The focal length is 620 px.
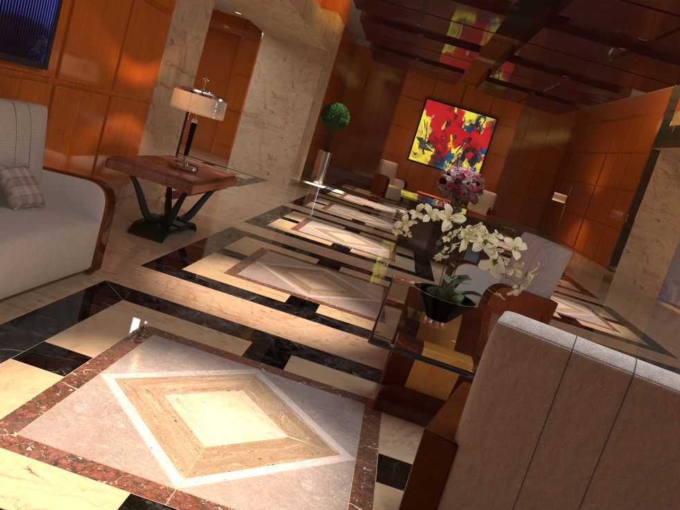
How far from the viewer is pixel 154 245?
16.3ft

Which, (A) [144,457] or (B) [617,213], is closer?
(A) [144,457]

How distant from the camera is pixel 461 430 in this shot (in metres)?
1.71

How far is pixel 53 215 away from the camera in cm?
344

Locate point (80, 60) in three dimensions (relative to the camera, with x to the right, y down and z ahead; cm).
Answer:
(-182, -136, 428)

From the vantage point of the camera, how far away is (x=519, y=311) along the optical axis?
4444mm

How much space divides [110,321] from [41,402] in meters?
0.94

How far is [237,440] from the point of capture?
8.25 feet

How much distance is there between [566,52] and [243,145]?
6.41 meters

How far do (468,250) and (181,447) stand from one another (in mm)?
6651

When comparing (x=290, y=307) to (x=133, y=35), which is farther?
(x=133, y=35)

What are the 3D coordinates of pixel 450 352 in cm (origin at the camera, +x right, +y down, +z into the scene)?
(50, 44, 281)

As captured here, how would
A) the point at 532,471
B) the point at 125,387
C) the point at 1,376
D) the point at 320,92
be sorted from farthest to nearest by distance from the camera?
the point at 320,92 > the point at 125,387 > the point at 1,376 > the point at 532,471

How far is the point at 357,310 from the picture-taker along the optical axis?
192 inches

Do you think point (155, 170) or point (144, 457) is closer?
point (144, 457)

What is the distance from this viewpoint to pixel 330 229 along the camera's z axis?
8476mm

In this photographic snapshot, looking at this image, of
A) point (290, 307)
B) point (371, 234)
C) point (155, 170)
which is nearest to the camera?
point (290, 307)

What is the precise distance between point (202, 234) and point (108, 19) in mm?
2117

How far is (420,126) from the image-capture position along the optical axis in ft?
53.9

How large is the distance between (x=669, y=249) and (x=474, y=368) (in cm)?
1080

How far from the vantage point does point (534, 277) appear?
15.2 ft

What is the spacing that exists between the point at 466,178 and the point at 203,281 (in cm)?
512

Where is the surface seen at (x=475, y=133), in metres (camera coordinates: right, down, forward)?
(3.61, -3.23, 16.31)
